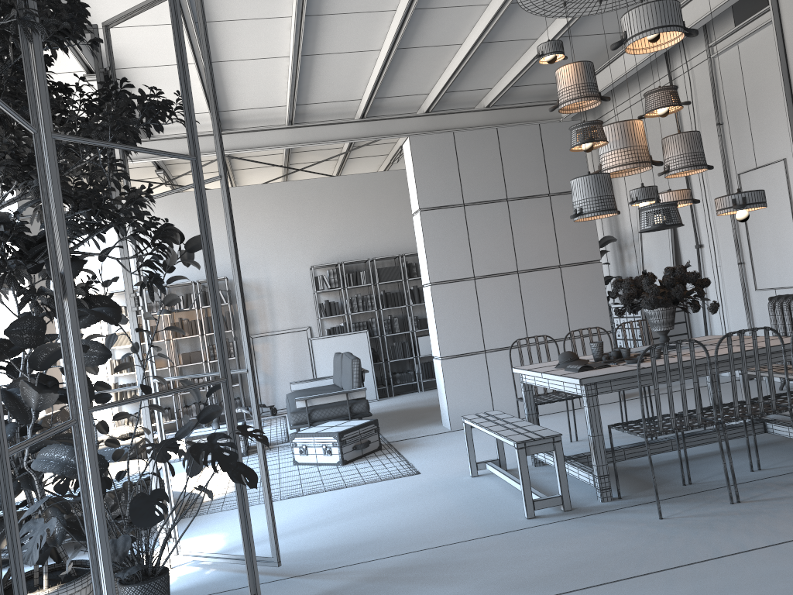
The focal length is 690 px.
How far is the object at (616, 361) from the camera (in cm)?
483.6
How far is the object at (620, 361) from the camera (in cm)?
492.4
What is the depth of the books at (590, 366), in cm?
474.3
